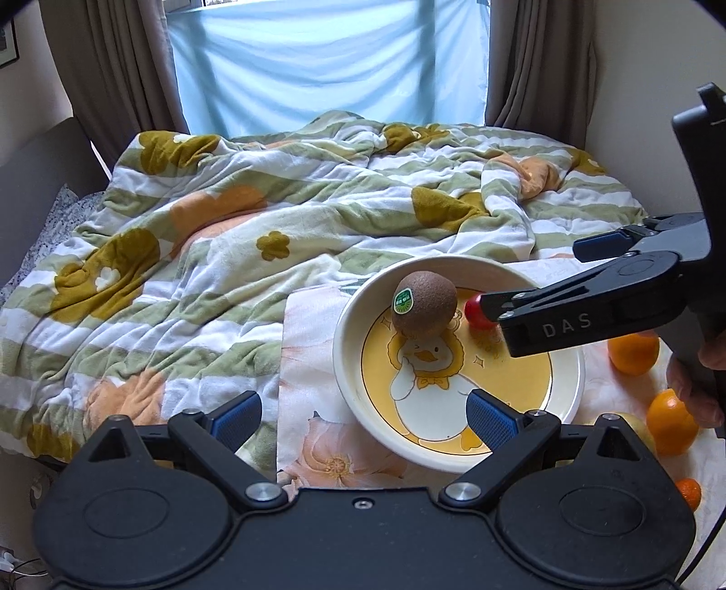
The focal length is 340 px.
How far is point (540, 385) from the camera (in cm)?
23.5
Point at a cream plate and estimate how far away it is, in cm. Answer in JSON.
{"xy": [407, 390], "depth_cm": 24.5}
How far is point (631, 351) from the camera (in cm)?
21.9
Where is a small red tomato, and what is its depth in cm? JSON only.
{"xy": [470, 312], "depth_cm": 26.5}
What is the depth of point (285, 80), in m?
1.067
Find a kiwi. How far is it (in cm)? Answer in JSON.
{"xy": [424, 302], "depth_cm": 25.0}
